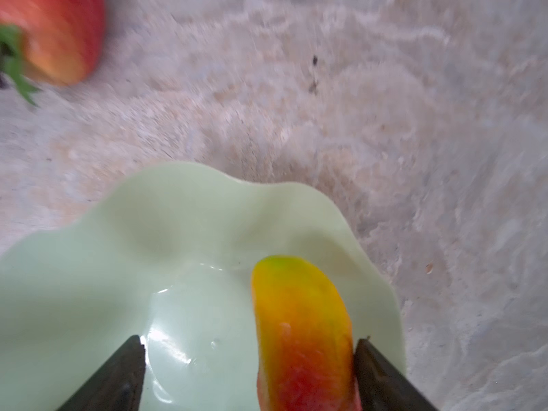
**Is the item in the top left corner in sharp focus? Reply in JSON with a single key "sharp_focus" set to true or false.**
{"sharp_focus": false}

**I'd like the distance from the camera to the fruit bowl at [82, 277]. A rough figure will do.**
Around 113 mm.

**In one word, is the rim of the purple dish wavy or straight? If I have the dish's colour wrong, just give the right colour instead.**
Green

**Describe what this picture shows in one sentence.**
A yellow, orange and red fruit-like object sits between two dark gripper fingers over a pale green wavy-edged dish on a stone-look surface, with a blurry red and orange item with a green top in the corner.

